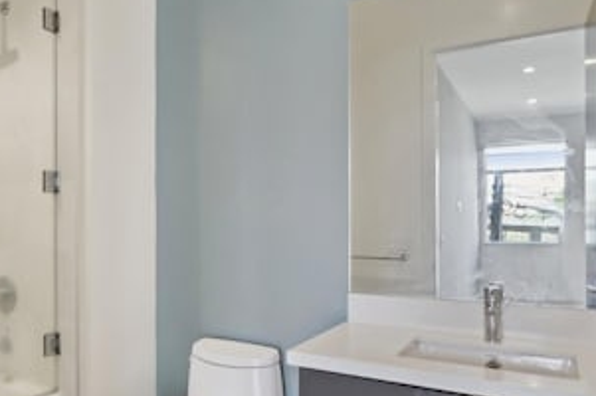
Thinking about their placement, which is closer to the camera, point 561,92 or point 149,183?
point 561,92

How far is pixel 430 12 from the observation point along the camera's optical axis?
1.98 meters

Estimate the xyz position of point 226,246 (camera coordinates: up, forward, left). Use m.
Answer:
(-0.22, 2.24, 0.33)

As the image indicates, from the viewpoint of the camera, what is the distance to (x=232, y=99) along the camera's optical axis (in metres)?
2.25

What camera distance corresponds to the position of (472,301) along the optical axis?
1889 mm

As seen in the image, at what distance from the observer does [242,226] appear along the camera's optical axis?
2.21m

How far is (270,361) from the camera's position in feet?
6.59

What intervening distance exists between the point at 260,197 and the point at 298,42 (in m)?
0.63

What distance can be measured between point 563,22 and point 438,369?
1.16 metres

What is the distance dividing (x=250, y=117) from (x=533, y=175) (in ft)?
3.46

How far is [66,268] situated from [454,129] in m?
1.61

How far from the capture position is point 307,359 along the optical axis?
5.08ft

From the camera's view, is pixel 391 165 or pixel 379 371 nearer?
pixel 379 371

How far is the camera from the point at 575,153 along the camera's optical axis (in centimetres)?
180

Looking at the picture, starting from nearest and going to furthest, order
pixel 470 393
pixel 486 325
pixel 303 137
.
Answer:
1. pixel 470 393
2. pixel 486 325
3. pixel 303 137

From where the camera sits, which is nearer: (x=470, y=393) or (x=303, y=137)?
(x=470, y=393)

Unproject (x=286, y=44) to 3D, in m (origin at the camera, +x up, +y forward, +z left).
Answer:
(0.61, 2.18, 0.07)

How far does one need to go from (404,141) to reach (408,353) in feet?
2.47

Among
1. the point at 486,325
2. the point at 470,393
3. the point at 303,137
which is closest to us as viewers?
the point at 470,393

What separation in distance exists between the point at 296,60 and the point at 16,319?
1645 mm

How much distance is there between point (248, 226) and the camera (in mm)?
2200

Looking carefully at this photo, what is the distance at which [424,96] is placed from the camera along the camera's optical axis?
1.99 m

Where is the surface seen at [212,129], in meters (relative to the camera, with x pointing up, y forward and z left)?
(0.30, 2.29, 0.40)
